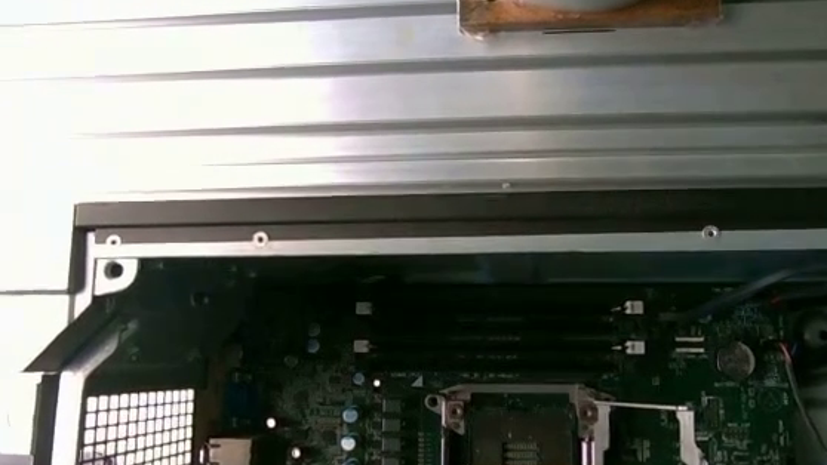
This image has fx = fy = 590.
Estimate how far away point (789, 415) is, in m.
0.307
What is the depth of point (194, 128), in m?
0.375
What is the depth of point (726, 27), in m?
0.356
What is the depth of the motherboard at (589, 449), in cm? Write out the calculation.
True size ~ 30.0 cm
Edge pixels: (218, 431), (791, 460)
Apparent size = sqrt((791 - 218)**2 + (460 - 431)**2) = 574 px
Distance = focal length * true size / apparent size = 590 * 30.0 / 574 = 30.8 cm
